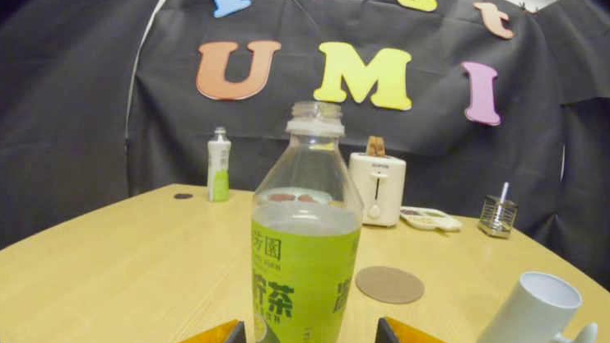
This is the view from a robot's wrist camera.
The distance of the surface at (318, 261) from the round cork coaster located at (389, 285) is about 230mm.
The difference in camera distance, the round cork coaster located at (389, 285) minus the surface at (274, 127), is -563mm.
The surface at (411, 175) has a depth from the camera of 823mm.
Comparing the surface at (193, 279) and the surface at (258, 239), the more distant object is the surface at (193, 279).
